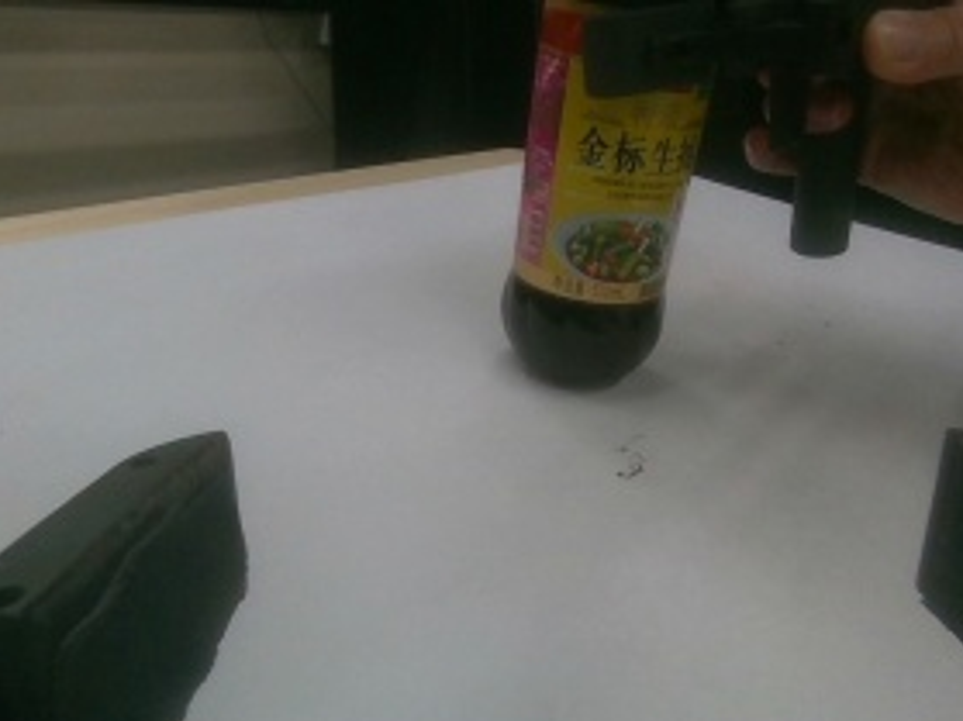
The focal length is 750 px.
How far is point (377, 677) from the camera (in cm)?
17.3
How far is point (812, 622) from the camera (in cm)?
20.5
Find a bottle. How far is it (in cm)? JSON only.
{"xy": [612, 146], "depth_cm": 24.8}
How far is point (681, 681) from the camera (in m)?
0.182
